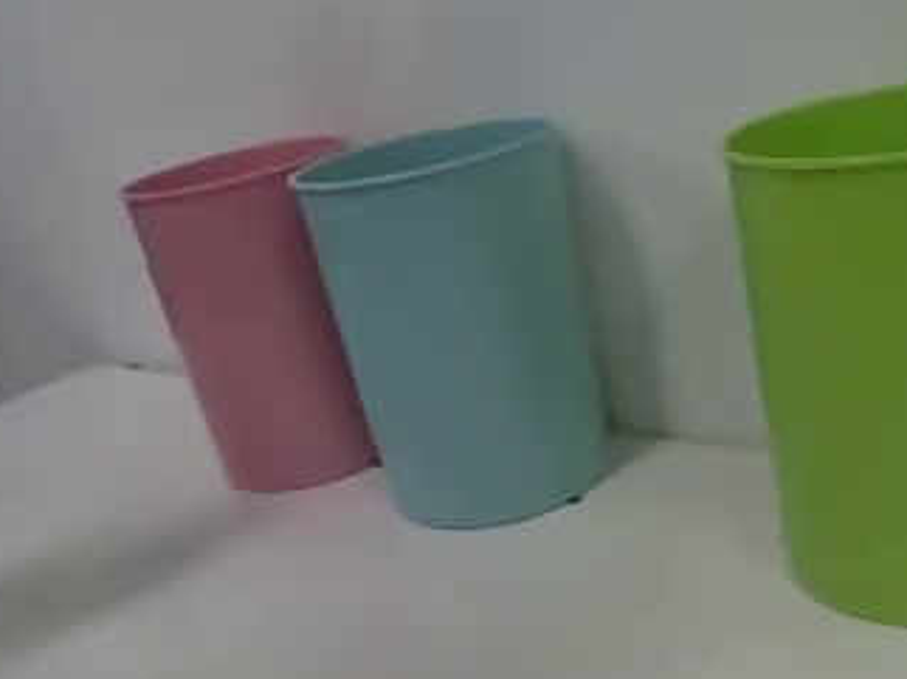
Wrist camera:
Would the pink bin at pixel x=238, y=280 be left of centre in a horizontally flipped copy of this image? no
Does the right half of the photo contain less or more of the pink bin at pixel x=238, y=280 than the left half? less
